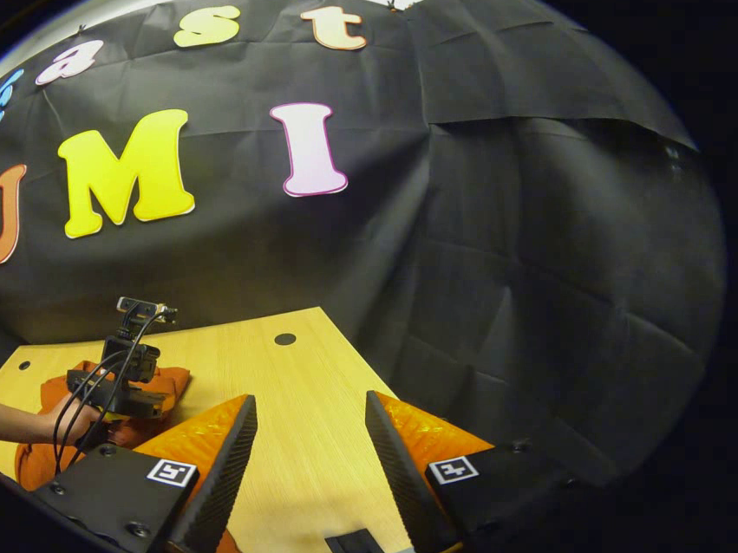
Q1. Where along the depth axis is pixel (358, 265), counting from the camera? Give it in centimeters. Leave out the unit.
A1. 85.5

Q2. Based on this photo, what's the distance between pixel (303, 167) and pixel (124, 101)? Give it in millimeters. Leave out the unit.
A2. 557

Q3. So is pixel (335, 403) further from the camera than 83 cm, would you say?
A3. No.

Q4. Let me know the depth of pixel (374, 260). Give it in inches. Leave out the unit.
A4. 34.4

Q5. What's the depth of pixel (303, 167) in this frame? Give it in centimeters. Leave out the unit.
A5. 66.0

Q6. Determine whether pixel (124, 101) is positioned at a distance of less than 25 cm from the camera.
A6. No.

